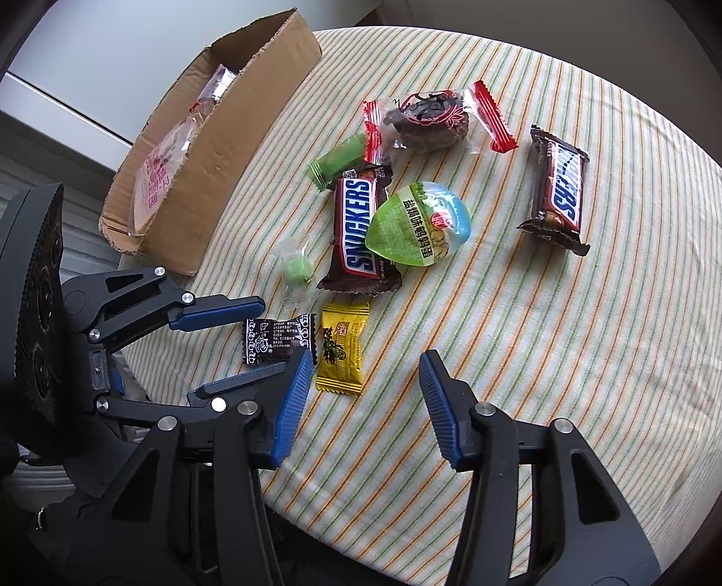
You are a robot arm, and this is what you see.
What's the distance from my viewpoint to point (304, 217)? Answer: 14.8 centimeters
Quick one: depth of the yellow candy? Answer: 12.1 centimeters
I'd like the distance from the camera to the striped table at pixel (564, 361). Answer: 9.1 centimeters
